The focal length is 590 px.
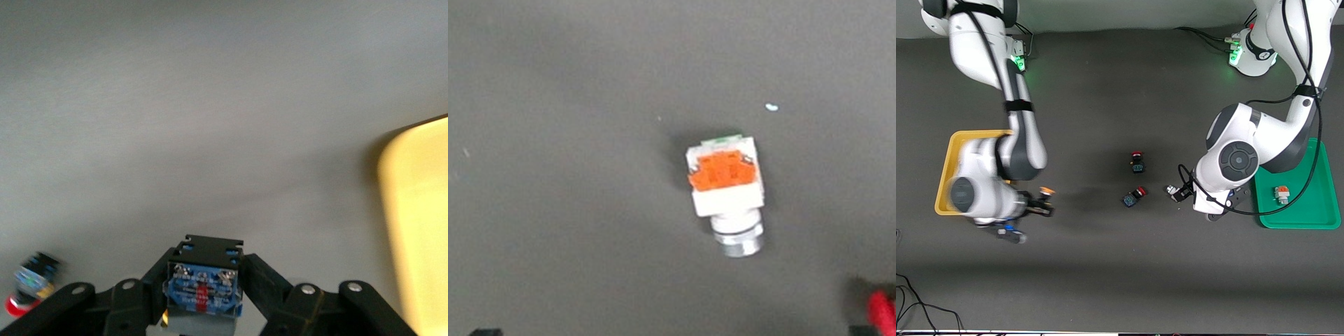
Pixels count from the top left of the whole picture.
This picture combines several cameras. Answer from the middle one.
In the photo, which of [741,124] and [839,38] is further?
[741,124]

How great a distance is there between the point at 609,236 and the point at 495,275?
0.269 feet

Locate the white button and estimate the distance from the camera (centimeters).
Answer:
[730, 191], 31.4 centimeters

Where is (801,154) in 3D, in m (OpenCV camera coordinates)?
(0.074, -0.008, 0.332)

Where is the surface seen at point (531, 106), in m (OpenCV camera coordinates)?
(-0.080, -0.036, 0.345)

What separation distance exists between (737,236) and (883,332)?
103mm

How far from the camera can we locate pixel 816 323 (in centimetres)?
36.9

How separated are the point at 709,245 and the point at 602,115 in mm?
101

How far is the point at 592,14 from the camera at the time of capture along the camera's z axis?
32.1 cm

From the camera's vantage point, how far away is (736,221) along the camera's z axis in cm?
32.2

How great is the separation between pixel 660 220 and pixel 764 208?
64 millimetres

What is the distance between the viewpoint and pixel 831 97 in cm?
31.8

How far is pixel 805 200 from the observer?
0.341 m

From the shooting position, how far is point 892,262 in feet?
1.138

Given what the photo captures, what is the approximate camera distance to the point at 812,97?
319mm

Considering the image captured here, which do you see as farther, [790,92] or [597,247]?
[597,247]

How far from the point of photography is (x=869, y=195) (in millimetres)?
334

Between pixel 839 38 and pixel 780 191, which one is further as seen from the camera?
pixel 780 191
